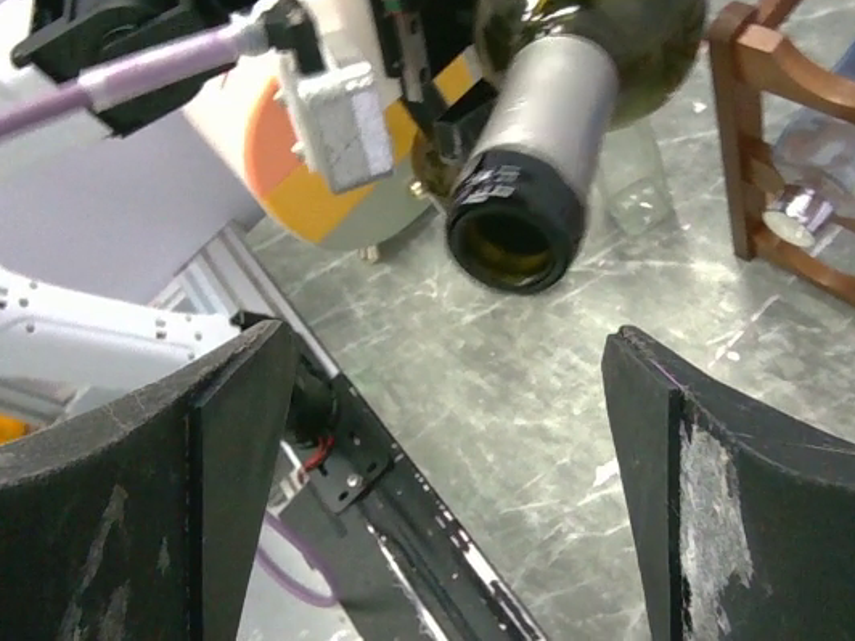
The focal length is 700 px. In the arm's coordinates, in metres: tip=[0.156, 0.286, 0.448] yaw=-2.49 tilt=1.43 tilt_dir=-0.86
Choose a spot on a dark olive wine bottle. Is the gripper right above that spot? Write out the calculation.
Dark olive wine bottle: pixel (589, 31)
Where the gripper would land: (686, 580)
Error right in the picture ≈ 0.037 m (measured in the arm's xy plane; from this camera angle, the point appears left of the landing spot)
Error up in the picture ≈ 0.086 m
Picture right, in the arm's axes = (cos(yaw), sin(yaw)) = (cos(-2.49), sin(-2.49)) = (-0.795, -0.606)
Picture up, in the arm's axes = (-sin(yaw), cos(yaw)) = (0.606, -0.795)
Move = error right * picture right + error up * picture up = 0.037 * (-0.795, -0.606) + 0.086 * (0.606, -0.795) = (0.023, -0.091) m
New position = tip + move = (0.156, 0.286) + (0.023, -0.091) = (0.179, 0.195) m
Distance to move = sqrt(0.023^2 + (-0.091)^2) = 0.094 m
Lined up (within 0.02 m)? 0.094 >= 0.02, so no
